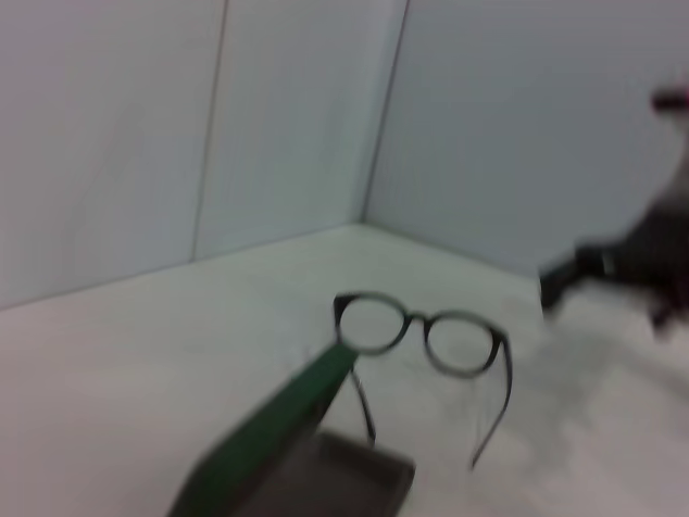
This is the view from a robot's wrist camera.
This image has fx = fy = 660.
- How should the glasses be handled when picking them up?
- Grip them gently by the frame and avoid touching or pressing on the lenses.
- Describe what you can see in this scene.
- A pair of dark-framed glasses lies on a white surface with its arms unfolded, next to an open case that is green and dark inside. Pale panels stand behind the surface. A blurry dark object reaches in from the right edge.
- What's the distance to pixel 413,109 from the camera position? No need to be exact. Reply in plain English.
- It's roughly 0.92m from the lens.
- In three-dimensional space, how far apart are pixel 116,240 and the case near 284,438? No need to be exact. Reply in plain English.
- Roughly 0.33m in a straight line.
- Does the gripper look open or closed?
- It's too blurry to tell.
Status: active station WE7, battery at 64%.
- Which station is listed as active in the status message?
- WE7
